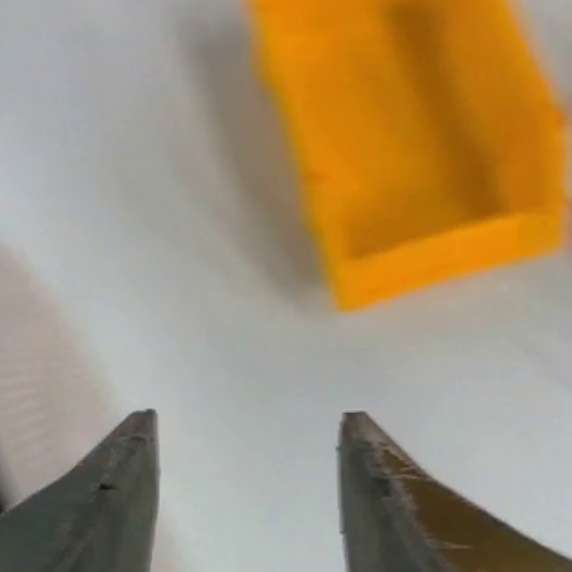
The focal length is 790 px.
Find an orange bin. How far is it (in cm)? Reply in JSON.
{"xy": [426, 125], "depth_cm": 43.8}
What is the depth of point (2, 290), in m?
0.286
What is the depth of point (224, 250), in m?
0.432
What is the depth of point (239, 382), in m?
0.419
